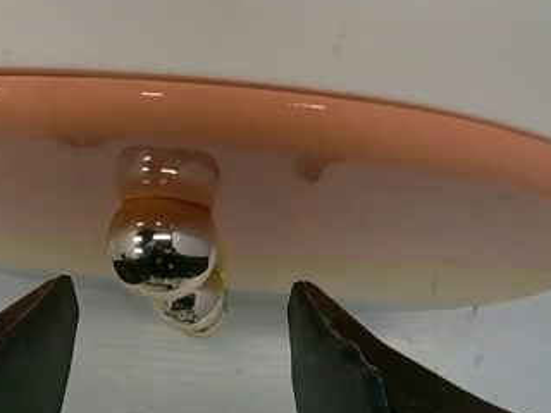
the spot at pixel 396,246 depth (from camera): 16.1 centimetres.
distance camera to the spot at pixel 200,117: 10.1 centimetres.
camera-to-spot at pixel 467,76 distance: 10.9 centimetres.
the spot at pixel 467,76 distance from the spot at pixel 396,246: 6.0 centimetres.
farther object (the spot at pixel 11,102 | the spot at pixel 229,377): The spot at pixel 229,377.
which farther the spot at pixel 38,381 vs the spot at pixel 290,388: The spot at pixel 290,388.
range the spot at pixel 200,117 to the spot at pixel 38,381: 5.5 centimetres.
dist the spot at pixel 229,377 to the spot at pixel 290,388: 3.0 centimetres.
